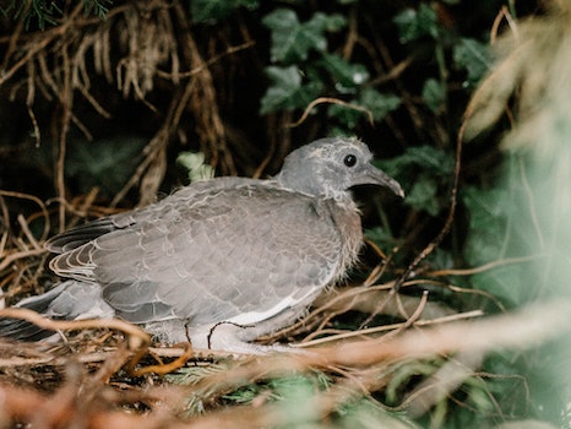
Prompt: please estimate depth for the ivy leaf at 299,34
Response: 753 millimetres.

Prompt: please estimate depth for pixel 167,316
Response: 660 millimetres.

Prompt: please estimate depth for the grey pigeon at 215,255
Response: 667 millimetres.

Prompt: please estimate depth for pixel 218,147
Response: 815 millimetres.

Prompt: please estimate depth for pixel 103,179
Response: 868 millimetres.

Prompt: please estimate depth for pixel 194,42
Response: 797 millimetres.

